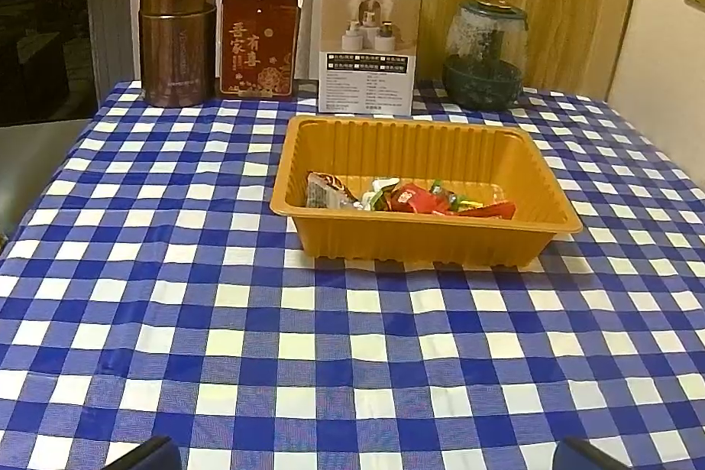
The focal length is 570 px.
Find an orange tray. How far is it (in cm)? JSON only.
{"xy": [482, 162], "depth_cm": 64.2}
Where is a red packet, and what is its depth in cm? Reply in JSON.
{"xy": [257, 21], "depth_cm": 71.1}
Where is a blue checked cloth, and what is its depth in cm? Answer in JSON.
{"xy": [367, 424], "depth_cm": 38.2}
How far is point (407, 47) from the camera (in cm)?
72.4
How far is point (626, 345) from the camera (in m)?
0.463
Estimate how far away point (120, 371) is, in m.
0.391
